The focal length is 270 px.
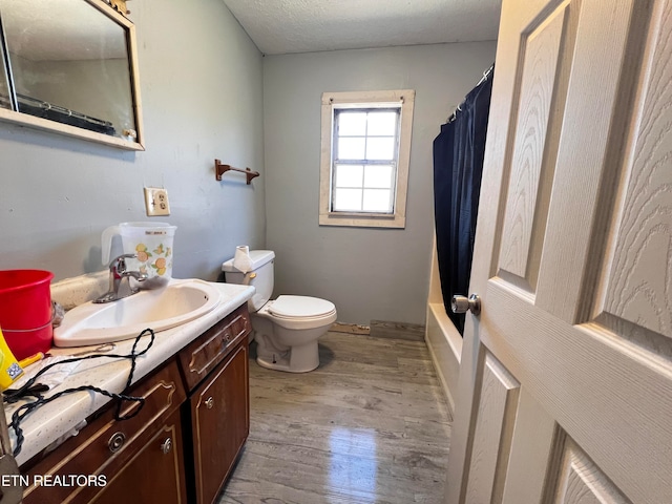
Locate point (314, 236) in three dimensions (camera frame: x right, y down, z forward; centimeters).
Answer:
(-19, -13, 235)

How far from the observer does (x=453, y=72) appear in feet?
6.57

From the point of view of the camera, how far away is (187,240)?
142 centimetres

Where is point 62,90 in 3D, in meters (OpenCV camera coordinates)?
(-0.82, -0.48, 0.81)

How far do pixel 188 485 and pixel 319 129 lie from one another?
2.21 meters

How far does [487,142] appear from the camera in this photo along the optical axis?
790 millimetres

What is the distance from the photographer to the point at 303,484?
113 centimetres

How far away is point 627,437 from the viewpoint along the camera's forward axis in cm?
35

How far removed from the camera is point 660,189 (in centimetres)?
33

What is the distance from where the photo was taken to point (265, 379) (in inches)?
69.9

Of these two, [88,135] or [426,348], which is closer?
[88,135]

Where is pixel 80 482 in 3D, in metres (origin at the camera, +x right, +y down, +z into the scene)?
(-0.46, 0.42, 0.49)

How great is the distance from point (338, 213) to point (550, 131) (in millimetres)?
1818

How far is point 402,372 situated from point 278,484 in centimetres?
104

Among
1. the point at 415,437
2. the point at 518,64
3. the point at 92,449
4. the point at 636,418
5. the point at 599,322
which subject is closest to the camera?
the point at 636,418

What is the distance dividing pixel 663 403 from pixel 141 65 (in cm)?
166

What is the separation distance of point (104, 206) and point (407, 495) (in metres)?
1.60

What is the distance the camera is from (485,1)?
1591 millimetres

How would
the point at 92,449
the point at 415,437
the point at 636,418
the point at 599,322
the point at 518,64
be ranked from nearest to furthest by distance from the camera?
the point at 636,418 → the point at 599,322 → the point at 92,449 → the point at 518,64 → the point at 415,437

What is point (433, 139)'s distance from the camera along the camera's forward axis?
6.88ft

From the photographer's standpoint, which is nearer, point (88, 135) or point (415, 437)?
point (88, 135)

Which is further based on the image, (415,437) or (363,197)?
(363,197)

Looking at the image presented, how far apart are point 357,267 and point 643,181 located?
201 centimetres
